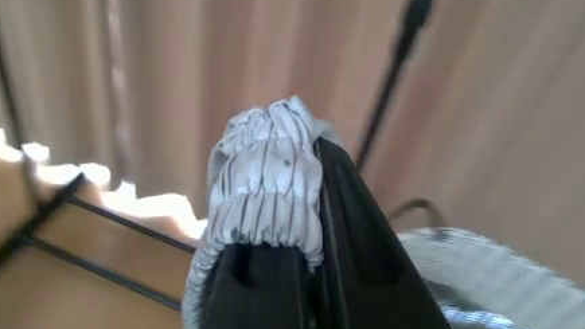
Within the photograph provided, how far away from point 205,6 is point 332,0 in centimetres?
23.8

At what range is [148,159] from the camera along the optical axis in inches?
44.22

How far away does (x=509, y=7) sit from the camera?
2.450 ft

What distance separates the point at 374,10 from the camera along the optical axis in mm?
776

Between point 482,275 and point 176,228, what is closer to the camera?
point 482,275

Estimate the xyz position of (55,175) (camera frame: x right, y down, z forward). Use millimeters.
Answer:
(-648, 30, 1159)

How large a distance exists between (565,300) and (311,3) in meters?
0.65

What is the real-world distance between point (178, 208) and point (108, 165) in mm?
233

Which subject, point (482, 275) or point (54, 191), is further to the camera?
point (54, 191)

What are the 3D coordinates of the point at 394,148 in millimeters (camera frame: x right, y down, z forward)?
(223, -35, 974)

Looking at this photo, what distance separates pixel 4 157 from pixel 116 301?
56.4 centimetres

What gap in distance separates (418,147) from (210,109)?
0.47 metres

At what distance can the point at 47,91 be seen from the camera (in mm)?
1014

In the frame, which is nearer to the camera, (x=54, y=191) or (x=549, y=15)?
(x=549, y=15)

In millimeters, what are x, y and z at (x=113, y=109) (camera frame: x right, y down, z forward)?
(-433, -133, 1036)

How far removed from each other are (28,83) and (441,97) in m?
0.94

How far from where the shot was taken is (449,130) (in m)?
0.93

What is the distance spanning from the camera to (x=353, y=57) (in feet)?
2.76

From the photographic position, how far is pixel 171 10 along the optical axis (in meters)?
0.84

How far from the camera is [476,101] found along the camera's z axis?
872mm

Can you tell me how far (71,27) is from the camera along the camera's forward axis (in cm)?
88.8
